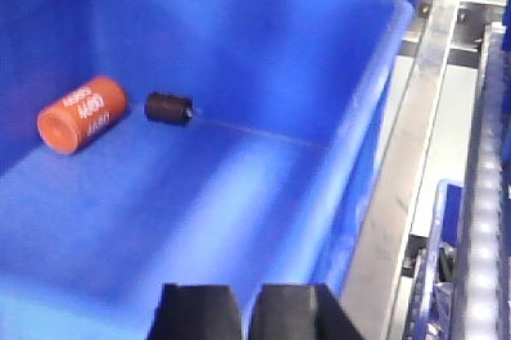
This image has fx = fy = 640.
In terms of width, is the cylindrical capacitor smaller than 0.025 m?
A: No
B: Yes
A
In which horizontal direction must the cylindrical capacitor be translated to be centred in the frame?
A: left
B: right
B
